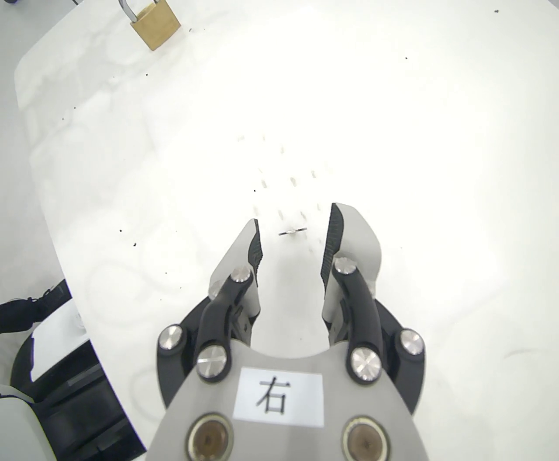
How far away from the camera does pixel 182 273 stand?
17.8cm

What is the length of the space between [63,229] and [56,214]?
2.3cm

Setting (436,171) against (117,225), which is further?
(117,225)

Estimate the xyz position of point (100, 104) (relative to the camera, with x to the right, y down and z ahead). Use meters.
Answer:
(-0.213, -0.130, 0.236)

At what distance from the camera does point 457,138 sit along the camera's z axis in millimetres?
161

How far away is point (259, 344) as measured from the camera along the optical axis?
0.517 feet

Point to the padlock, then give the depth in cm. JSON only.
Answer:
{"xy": [155, 23], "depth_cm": 20.9}

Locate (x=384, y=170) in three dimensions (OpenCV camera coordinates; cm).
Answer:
(8.5, -3.5, 16.5)

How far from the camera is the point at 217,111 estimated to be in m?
0.20

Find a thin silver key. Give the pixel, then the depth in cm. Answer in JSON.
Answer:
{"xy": [292, 232], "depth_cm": 16.8}

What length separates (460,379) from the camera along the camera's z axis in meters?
0.13

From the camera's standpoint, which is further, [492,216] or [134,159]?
[134,159]

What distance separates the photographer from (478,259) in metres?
0.14

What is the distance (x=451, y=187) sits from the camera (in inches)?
6.11

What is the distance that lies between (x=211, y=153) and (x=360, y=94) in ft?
0.47

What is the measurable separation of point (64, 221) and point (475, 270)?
0.39 m

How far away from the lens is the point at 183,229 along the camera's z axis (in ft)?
0.61

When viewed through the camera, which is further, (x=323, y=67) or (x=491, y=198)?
(x=323, y=67)

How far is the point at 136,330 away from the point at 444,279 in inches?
10.13
